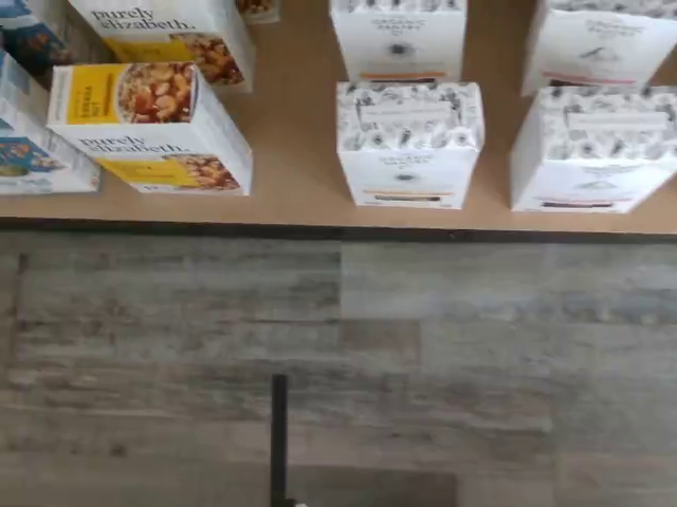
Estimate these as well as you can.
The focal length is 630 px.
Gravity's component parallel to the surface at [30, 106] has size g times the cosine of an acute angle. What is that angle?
1 degree
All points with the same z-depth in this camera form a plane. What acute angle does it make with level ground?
13 degrees
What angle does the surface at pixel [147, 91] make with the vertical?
88 degrees
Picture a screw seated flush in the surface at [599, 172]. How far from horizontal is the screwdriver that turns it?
0 degrees
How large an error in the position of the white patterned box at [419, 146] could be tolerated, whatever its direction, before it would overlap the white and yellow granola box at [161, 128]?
0.115 m
